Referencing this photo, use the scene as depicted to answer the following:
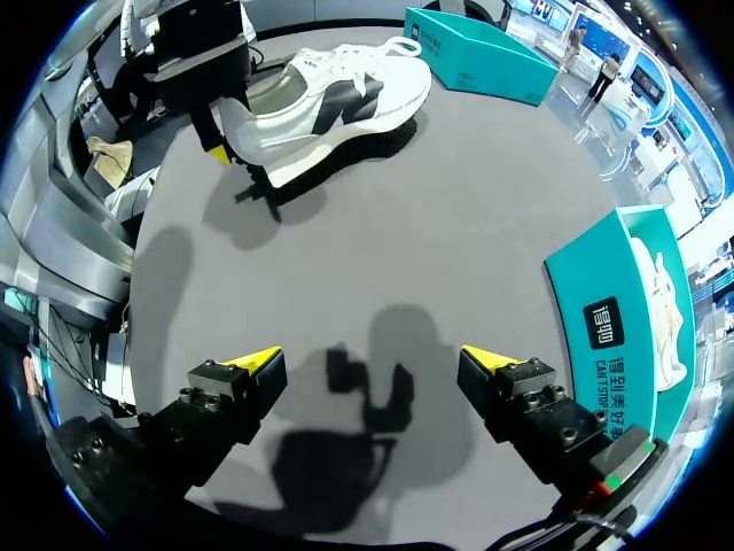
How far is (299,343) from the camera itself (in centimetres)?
23.1

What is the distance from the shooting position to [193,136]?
1.135 feet

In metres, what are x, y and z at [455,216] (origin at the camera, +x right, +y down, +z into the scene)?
(0.106, -0.061, 0.292)

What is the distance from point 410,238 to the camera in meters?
0.278

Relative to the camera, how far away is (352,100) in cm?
22.4

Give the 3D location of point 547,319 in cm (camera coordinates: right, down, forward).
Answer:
(22.5, 7.0, 24.7)

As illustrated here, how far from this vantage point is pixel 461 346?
0.236 meters

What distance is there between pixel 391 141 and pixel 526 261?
0.851 ft

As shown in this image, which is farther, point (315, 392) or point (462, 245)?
point (462, 245)

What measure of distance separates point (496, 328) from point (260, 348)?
258 mm

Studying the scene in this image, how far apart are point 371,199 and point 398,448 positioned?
28.8 cm

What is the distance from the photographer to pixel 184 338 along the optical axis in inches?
8.68

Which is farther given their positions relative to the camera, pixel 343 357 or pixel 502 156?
pixel 502 156

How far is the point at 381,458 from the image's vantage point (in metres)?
0.190

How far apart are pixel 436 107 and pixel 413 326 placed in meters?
0.397

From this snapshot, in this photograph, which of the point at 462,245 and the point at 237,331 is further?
the point at 462,245

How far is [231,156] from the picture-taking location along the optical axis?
0.714ft

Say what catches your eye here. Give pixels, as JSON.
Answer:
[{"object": "white-and-black lace-up sneaker", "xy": [327, 96]}]
